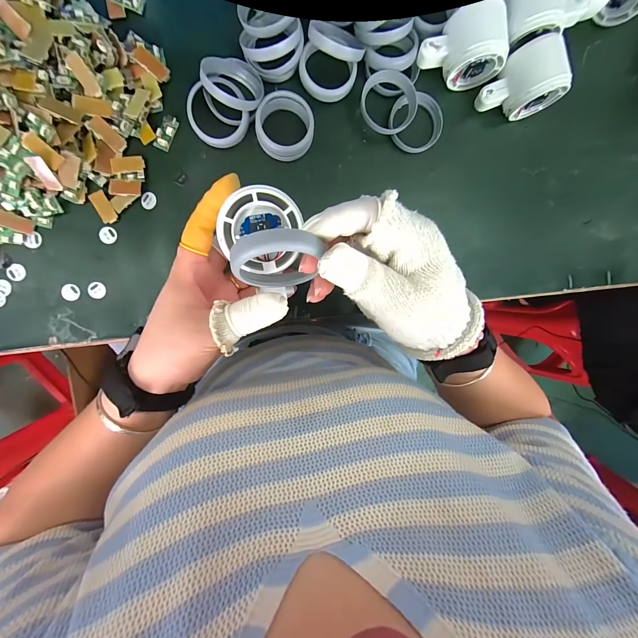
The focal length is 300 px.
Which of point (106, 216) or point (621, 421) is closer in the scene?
point (106, 216)

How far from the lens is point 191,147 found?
30.5 cm

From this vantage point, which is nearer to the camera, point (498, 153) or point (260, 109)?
point (260, 109)

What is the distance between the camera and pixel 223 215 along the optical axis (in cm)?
19.0

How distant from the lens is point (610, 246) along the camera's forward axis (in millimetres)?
375

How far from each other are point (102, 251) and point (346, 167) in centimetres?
27.1

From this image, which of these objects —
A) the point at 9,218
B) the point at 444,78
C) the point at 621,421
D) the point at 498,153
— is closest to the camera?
the point at 9,218

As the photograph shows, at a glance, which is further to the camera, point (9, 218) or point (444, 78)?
point (444, 78)

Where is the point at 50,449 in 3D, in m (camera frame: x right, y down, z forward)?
(-0.222, 0.108, 0.246)

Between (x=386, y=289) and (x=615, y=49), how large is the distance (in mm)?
497

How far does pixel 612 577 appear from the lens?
150 mm

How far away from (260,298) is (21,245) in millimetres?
281

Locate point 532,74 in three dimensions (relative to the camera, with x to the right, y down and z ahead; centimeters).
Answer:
(21.6, -24.8, 30.3)

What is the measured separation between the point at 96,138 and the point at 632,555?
1.681ft

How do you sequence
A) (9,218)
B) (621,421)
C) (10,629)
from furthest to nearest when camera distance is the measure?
(621,421) > (9,218) > (10,629)

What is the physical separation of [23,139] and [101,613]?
36.7 centimetres

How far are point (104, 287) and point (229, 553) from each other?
280 mm

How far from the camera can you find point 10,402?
1.01 meters

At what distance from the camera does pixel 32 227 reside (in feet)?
0.98

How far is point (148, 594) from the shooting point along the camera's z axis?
0.15m

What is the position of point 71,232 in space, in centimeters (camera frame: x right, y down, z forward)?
(-25.2, -8.8, 30.4)

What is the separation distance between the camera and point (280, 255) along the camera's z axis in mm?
207

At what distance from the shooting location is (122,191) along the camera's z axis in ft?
0.98
